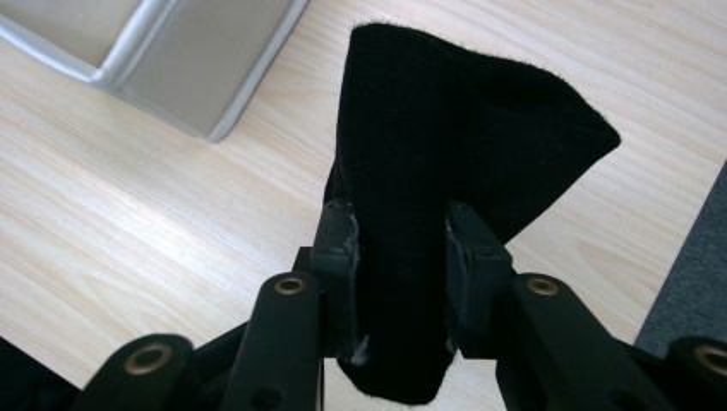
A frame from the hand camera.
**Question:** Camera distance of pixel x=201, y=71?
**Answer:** The depth is 8.4 in.

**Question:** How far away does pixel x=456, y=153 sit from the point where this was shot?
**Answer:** Roughly 3.9 in from the viewpoint.

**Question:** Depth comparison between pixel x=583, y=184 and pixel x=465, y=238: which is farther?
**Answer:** Farther: pixel x=583, y=184

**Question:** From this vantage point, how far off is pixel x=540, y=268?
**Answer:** It's about 9.5 in away.

